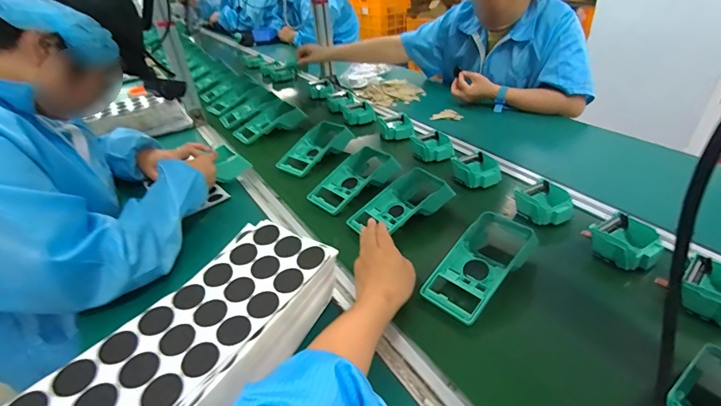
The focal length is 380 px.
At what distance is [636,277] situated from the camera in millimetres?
530

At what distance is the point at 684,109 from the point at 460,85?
84.6 centimetres

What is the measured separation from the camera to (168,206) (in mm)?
589

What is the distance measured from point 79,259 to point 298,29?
1.581 m

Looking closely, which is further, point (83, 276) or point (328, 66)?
point (328, 66)

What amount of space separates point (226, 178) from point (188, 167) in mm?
140

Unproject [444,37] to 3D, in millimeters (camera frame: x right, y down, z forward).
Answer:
(257, -508, 1159)

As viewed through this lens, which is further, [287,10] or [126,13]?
[287,10]

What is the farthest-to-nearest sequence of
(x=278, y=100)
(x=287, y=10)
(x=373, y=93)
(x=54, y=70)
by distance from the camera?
(x=287, y=10), (x=373, y=93), (x=278, y=100), (x=54, y=70)

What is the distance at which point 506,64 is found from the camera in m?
1.055

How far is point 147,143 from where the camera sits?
0.799 metres

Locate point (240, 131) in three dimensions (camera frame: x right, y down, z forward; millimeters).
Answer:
(-323, -191, 1013)

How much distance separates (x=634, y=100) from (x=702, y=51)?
0.213 m

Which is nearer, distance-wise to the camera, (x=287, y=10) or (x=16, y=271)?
(x=16, y=271)

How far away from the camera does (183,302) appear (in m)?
0.402

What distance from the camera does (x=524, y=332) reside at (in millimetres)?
469

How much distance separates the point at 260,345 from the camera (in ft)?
1.205

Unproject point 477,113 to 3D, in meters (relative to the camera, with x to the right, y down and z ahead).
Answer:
(0.324, -0.248, 1.044)

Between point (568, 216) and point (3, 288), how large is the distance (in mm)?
796

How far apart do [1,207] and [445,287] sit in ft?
1.827

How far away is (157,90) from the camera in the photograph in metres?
0.681

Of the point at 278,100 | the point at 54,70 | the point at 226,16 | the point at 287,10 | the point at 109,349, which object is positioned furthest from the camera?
the point at 226,16

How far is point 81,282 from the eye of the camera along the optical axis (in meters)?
0.487
